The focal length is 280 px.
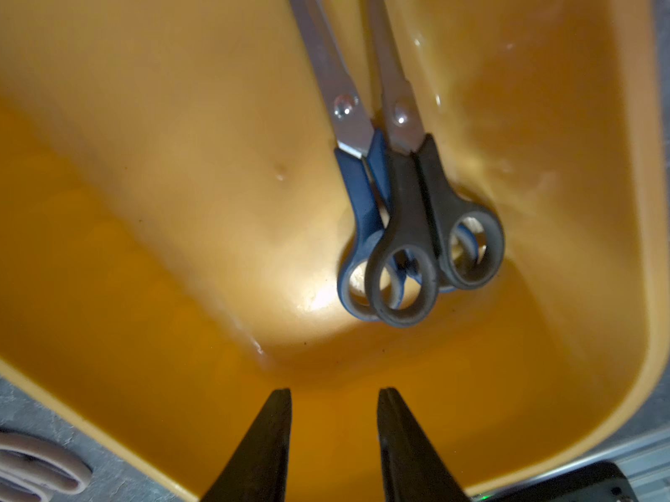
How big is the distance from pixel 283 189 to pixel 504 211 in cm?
9.5

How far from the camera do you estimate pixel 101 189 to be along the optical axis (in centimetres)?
11.9

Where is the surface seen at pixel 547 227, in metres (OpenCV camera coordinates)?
(0.078, -0.008, 0.105)

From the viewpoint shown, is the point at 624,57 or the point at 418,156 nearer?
the point at 624,57

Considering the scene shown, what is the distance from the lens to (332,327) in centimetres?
15.5

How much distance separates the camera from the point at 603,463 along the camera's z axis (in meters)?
0.212

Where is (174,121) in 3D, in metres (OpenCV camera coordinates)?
(-0.065, -0.049, 0.113)

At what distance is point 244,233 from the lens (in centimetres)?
13.2

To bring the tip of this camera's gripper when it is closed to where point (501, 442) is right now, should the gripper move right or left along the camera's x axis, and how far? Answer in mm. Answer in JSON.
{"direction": "right", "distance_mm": 67}

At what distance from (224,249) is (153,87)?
0.219 feet

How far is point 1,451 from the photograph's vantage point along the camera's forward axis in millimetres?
197

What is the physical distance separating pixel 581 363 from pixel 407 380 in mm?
71

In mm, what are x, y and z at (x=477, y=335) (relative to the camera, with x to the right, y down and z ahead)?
(70, 39, 141)

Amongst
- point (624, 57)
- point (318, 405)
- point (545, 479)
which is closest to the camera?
point (624, 57)

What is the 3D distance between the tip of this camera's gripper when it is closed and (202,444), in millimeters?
60

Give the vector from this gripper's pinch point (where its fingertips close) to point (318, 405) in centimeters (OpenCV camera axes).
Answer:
(-0.8, 2.9, 5.8)

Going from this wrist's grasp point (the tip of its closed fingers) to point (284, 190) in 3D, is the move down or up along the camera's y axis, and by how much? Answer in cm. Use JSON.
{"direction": "up", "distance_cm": 7.5}

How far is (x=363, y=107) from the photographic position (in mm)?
108

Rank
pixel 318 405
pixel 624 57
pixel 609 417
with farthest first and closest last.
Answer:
pixel 318 405 > pixel 609 417 > pixel 624 57

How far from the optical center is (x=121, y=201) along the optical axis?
12.2 cm

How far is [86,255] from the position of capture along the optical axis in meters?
0.105

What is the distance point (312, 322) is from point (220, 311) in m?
0.049

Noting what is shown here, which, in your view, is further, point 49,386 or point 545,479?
point 545,479

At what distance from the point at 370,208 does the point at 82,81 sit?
0.401 ft

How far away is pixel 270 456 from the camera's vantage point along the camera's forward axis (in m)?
0.072

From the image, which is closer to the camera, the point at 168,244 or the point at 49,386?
the point at 49,386

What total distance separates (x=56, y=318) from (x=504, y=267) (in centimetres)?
17.6
